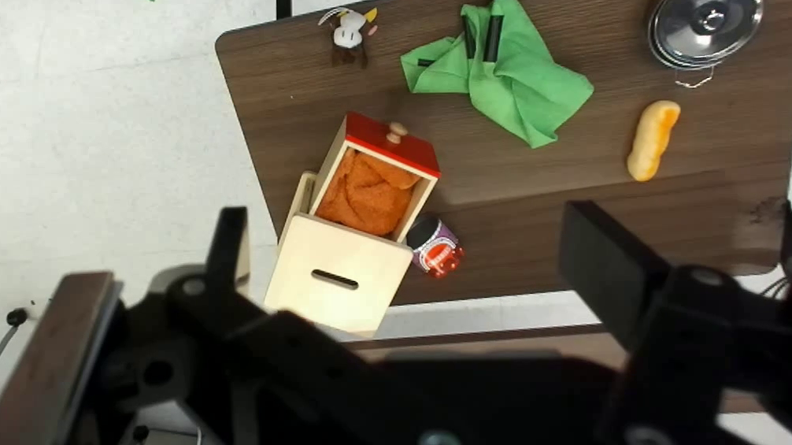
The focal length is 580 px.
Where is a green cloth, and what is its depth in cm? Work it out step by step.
Position in the image: (527, 93)
Opposite edges: (456, 37), (549, 143)
Apparent size = sqrt((549 - 456)**2 + (143 - 37)**2) = 141 px
True size ~ 16.5 cm
Distance = focal length * true size / apparent size = 580 * 16.5 / 141 = 67.9 cm
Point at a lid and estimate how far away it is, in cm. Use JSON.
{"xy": [706, 18], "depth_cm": 59.8}
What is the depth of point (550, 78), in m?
0.625
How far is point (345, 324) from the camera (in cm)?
74.8
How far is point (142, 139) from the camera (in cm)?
164.5
